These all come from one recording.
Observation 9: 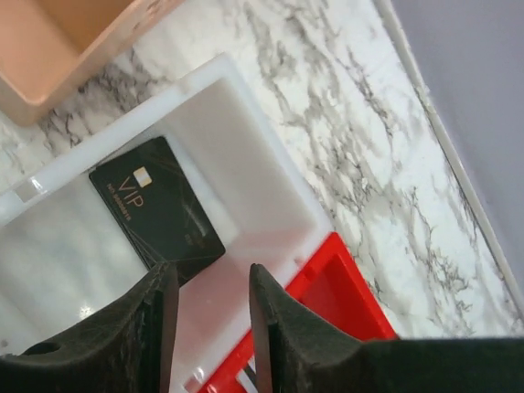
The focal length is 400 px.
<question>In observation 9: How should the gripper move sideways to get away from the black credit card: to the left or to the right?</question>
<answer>Right.</answer>
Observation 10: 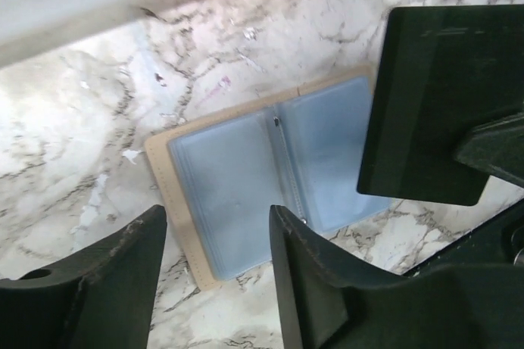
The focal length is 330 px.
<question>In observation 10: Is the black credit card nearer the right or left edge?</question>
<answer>Right.</answer>
